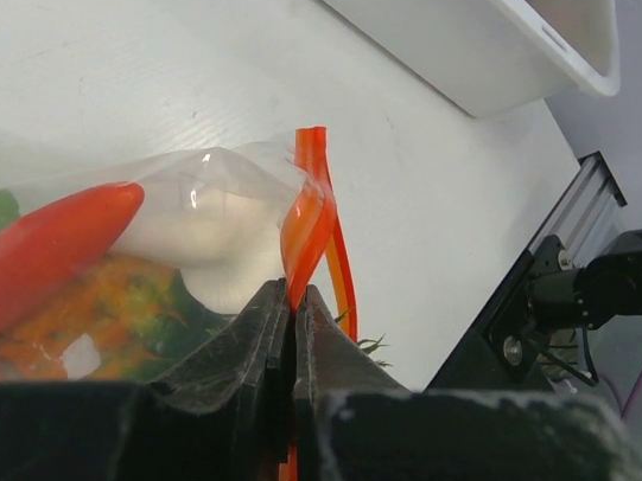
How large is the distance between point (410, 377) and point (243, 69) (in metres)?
0.300

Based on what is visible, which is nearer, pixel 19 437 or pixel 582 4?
pixel 19 437

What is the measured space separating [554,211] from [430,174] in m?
0.225

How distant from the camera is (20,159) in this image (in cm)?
30.9

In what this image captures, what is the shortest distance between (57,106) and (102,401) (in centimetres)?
34.7

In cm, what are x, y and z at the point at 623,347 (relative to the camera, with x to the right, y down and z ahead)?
(39.7, 14.1, 68.0)

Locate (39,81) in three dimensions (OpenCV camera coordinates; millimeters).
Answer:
(-181, -103, 325)

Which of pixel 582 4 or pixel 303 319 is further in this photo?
pixel 582 4

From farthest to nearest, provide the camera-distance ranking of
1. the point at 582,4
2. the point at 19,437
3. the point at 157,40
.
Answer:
the point at 582,4, the point at 157,40, the point at 19,437

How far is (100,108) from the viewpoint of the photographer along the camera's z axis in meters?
0.344

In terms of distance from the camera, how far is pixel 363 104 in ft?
1.624

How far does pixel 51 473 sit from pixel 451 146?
56.6 cm

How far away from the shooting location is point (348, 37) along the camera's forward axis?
501 millimetres

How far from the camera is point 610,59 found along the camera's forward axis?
1.638 feet

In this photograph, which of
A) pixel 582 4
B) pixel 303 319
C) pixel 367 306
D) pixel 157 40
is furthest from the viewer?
pixel 582 4

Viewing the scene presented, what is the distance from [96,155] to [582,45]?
48.1cm

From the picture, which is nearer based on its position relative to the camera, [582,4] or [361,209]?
[361,209]

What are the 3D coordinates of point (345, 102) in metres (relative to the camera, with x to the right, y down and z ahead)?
(0.023, -0.130, 0.481)

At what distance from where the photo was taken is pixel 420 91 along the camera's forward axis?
550 mm

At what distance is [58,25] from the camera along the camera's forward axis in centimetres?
33.9

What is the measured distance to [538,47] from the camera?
1.470 ft

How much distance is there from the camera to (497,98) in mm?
539

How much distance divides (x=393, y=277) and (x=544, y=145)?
13.68 inches
